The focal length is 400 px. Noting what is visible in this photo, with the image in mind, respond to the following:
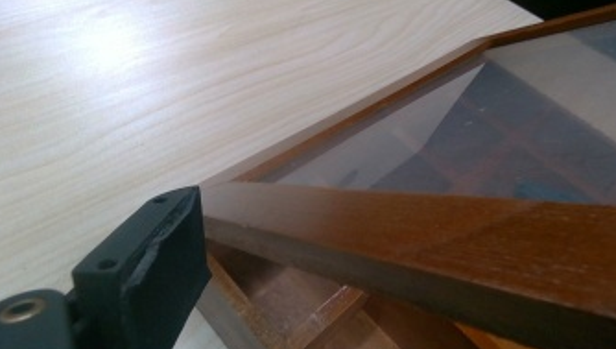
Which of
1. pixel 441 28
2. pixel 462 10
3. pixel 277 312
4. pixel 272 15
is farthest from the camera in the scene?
pixel 462 10

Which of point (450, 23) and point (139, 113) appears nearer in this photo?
point (139, 113)

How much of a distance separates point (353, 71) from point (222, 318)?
248 millimetres

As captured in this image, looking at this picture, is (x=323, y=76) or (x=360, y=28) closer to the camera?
(x=323, y=76)

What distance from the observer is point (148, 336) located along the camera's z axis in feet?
0.233

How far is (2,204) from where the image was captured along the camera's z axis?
0.209m

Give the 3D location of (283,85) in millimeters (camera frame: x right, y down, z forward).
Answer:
(-19, -69, 316)

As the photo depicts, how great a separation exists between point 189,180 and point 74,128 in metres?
0.080

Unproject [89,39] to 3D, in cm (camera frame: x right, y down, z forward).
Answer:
(-16.5, -10.1, 30.5)

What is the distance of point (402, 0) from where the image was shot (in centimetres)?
45.8

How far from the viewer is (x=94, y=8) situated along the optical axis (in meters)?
0.332

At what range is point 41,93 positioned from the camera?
26.2 centimetres

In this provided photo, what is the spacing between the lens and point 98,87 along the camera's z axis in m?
0.276

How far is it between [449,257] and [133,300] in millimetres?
53

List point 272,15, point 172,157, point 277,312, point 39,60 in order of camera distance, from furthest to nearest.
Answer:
point 272,15
point 39,60
point 172,157
point 277,312

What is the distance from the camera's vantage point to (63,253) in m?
0.199

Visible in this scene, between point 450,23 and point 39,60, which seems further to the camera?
point 450,23

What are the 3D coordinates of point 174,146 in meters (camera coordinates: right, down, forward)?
(-0.084, -0.017, 0.255)

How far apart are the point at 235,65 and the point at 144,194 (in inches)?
5.43

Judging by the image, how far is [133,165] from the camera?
0.240 metres

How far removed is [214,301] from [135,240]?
3.61 inches

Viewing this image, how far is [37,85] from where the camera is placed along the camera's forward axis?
0.266 metres

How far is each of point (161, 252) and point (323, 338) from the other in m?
0.139
